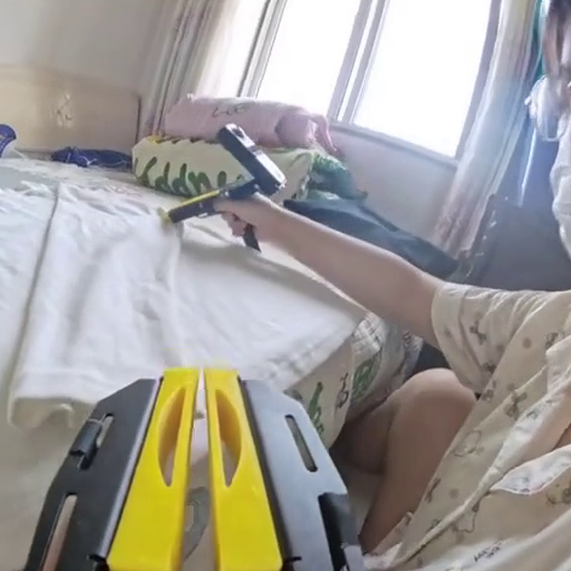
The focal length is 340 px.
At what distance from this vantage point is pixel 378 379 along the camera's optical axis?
35.41 inches

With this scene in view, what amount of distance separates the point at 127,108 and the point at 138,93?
0.21 metres

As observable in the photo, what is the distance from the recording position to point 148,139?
206.1cm

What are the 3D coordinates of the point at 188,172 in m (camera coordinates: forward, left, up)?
(1.775, 0.498, 0.631)

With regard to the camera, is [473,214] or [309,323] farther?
[473,214]

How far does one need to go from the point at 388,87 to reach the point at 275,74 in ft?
3.27

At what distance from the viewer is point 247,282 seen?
555mm

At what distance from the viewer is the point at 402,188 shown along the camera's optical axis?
2.06 m

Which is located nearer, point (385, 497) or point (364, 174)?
point (385, 497)

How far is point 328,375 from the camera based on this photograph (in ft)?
1.89

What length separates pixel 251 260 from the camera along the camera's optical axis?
0.67 meters

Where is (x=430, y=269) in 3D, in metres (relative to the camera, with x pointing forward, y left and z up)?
(1.119, -0.484, 0.069)

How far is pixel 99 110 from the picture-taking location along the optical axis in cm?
277.2

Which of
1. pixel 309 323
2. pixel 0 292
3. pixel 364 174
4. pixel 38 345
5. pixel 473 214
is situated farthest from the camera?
pixel 364 174

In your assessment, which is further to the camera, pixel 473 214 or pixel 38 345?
pixel 473 214

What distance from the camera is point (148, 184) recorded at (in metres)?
1.96

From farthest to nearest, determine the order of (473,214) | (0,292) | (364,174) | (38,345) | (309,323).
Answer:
(364,174) → (473,214) → (309,323) → (0,292) → (38,345)

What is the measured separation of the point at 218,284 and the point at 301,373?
18.8cm

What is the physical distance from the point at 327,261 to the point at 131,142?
332.1 cm

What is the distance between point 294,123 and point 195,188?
0.62m

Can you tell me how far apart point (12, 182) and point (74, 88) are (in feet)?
7.25

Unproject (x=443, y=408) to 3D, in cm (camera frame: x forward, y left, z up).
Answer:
(63.7, -33.2, -22.8)

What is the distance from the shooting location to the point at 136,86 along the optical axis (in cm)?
301.4
